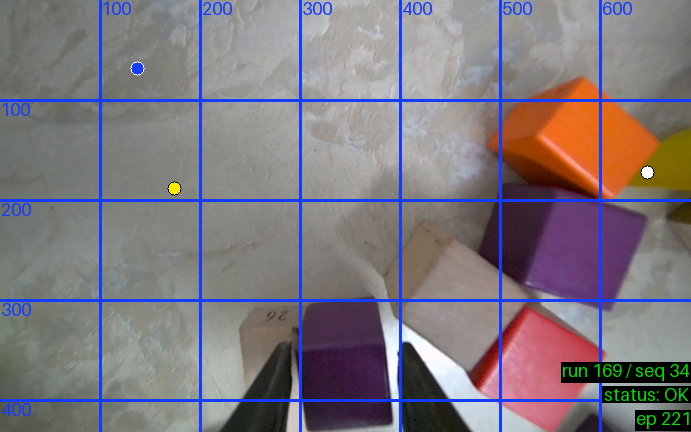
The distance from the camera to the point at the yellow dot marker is 10.6 centimetres.
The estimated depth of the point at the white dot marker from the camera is 9.3 centimetres.
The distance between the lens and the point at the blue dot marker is 9.9 centimetres.
